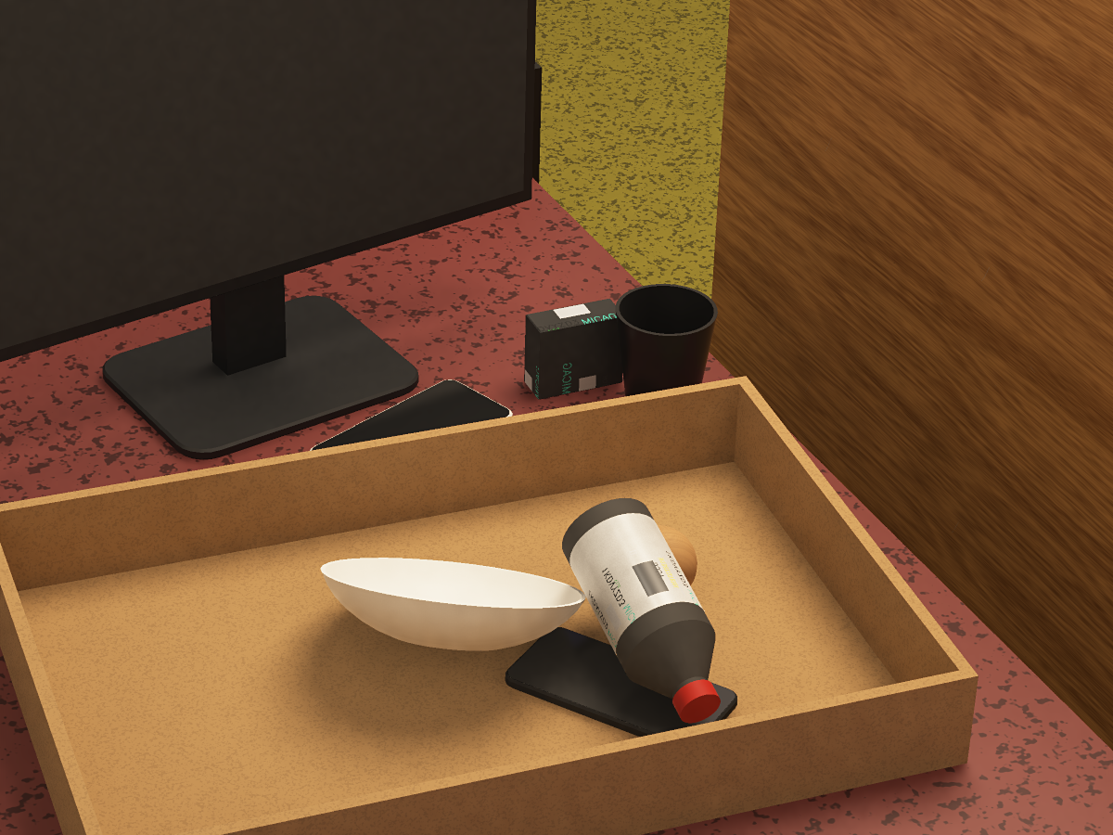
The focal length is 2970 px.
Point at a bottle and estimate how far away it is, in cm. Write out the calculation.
Location: (645, 604)
Edge pixels: (593, 506), (705, 718)
Span in the image = √((705 - 593)² + (718 - 506)²) = 240 px
Real span ≈ 17.4 cm
Depth = focal length × real span / span in the image = 2970 × 17.4 / 240 = 215.3 cm
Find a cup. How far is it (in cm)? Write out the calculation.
Location: (664, 337)
Edge pixels: (620, 342), (712, 332)
Span in the image = √((712 - 620)² + (342 - 332)²) = 93 px
Real span ≈ 7.3 cm
Depth = focal length × real span / span in the image = 2970 × 7.3 / 93 = 233.1 cm
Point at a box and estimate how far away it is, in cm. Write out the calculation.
Location: (572, 349)
Edge pixels: (525, 358), (617, 340)
Span in the image = √((617 - 525)² + (358 - 340)²) = 94 px
Real span ≈ 7.6 cm
Depth = focal length × real span / span in the image = 2970 × 7.6 / 94 = 240.1 cm
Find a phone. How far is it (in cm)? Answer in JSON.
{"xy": [599, 685], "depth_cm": 207.9}
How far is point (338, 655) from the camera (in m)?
2.11
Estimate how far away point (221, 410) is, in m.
2.37
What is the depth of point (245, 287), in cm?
238.1
